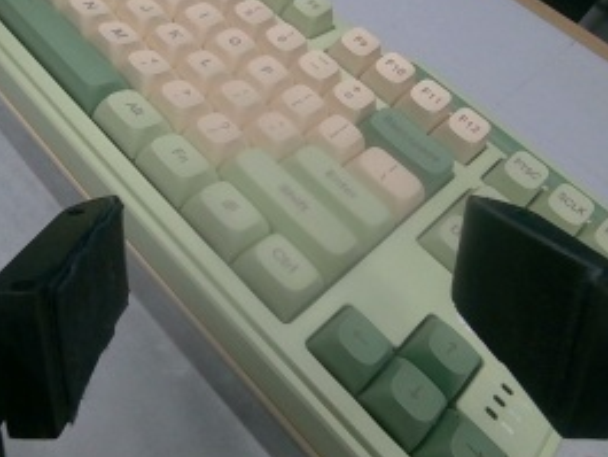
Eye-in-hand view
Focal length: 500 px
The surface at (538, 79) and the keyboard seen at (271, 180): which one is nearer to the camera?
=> the keyboard seen at (271, 180)
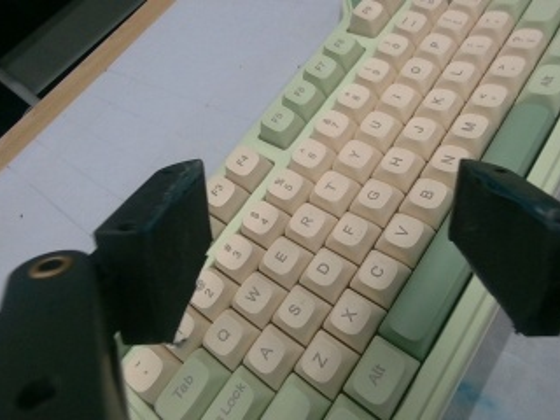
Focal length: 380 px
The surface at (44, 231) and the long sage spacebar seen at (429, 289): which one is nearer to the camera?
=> the long sage spacebar seen at (429, 289)
